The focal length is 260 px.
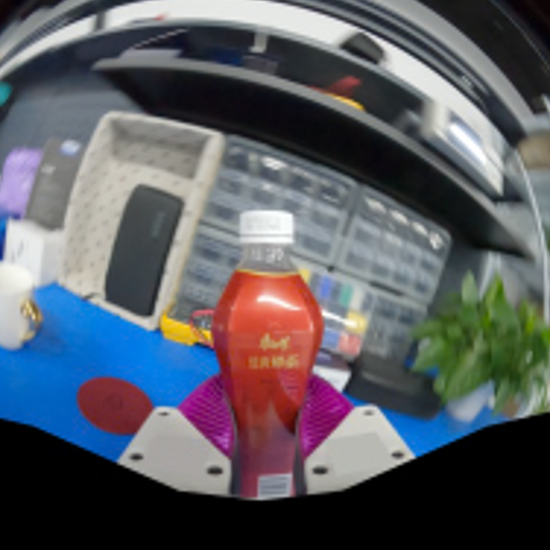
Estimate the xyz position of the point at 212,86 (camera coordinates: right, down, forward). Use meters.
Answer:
(-0.108, -0.335, 0.352)

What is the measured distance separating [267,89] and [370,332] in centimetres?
52.3

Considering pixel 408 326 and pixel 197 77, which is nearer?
pixel 197 77

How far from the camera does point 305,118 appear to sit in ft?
1.306

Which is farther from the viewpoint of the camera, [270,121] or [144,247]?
[270,121]

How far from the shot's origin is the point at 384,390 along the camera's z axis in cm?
38.0

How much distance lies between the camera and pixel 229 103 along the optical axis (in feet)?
1.407

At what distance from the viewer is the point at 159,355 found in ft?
1.115

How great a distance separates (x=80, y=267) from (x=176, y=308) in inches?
9.89

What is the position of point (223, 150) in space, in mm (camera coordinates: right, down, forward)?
(-97, -239, 444)

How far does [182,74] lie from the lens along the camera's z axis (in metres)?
0.311

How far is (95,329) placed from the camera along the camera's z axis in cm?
31.7

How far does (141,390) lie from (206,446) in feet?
0.761

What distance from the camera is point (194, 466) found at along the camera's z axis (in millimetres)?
58

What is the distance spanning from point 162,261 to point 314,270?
0.268 meters

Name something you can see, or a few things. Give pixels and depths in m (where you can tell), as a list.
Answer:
- white cup (10, 302)
- leafy green plant (490, 337)
- red label (267, 367): 0.096 m
- blue tabletop (109, 367): 0.258 m

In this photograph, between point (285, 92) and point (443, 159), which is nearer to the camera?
point (285, 92)

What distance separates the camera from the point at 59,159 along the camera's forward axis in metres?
0.350
